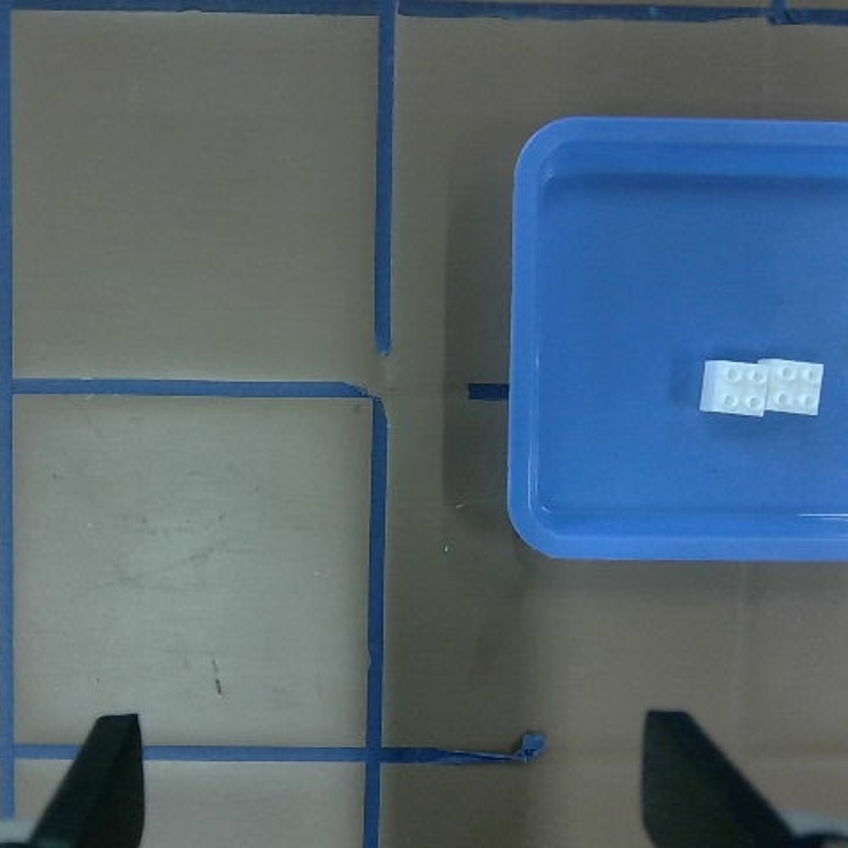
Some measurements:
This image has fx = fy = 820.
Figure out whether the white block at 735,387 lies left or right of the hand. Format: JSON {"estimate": "right"}
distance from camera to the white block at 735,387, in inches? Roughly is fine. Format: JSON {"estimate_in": 20}
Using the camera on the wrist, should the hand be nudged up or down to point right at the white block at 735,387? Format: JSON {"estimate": "up"}
